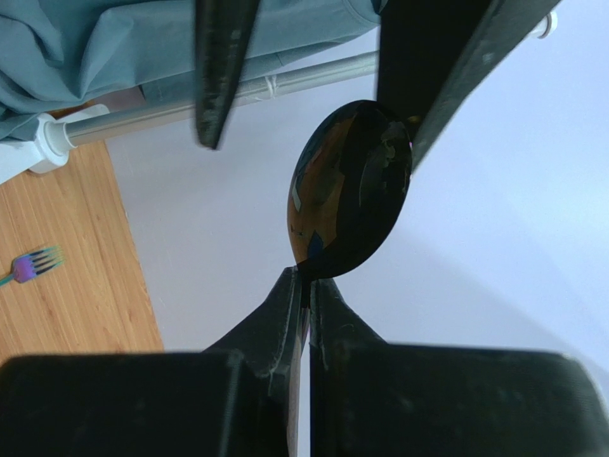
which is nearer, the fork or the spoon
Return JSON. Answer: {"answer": "spoon"}
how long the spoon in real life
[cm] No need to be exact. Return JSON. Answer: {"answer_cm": 5}
